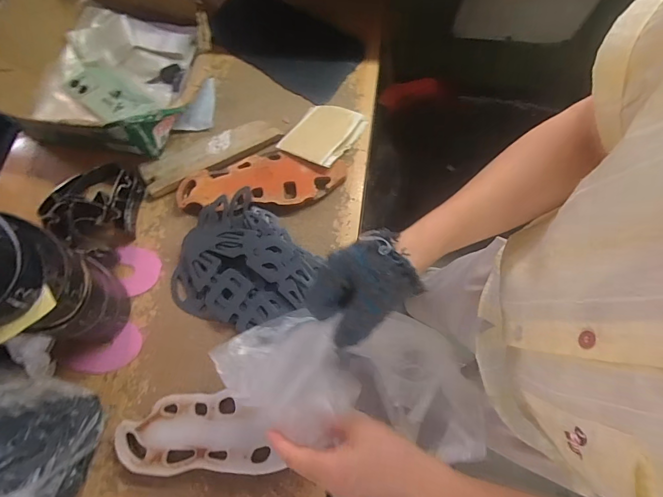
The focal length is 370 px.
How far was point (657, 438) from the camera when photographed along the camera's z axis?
0.187 metres

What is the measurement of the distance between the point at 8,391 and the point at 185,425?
20.3 cm

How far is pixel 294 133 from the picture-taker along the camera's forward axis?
62.6 cm

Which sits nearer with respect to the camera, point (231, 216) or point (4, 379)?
point (4, 379)

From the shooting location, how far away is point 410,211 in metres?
1.369

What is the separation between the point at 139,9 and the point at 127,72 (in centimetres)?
11.5

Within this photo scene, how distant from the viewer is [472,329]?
1.796 feet

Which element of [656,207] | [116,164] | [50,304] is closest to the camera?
[656,207]

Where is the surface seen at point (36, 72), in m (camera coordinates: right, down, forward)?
(-0.484, -0.289, 0.609)

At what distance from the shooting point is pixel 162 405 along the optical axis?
1.596 feet

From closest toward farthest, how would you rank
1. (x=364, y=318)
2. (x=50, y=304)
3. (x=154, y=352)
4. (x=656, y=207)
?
(x=656, y=207), (x=364, y=318), (x=50, y=304), (x=154, y=352)

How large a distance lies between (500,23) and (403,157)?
499 millimetres

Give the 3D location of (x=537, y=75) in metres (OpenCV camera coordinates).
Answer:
(0.731, -0.616, 1.316)

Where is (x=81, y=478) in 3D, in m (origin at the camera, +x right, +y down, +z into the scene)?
(-0.311, 0.287, 0.461)

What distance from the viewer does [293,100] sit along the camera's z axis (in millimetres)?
671

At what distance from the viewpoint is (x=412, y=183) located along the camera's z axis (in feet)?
4.491

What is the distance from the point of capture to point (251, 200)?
1.914 feet

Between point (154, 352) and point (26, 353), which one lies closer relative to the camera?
point (26, 353)

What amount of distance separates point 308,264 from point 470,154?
1.117 m

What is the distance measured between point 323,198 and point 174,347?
319 mm

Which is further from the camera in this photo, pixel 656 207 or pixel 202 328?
pixel 202 328

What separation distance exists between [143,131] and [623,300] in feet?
1.986

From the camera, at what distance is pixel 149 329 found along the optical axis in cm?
53.9
